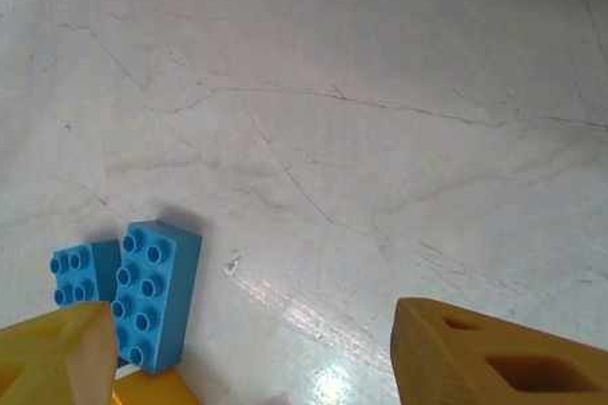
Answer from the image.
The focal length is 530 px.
(1) Should the gripper translate right or left in the image frame to decrease separation from the blue lego at (157, 276)?
Solution: left
(2) Left or right: which lateral move takes the gripper away from the blue brick at (84, 269)?
Solution: right
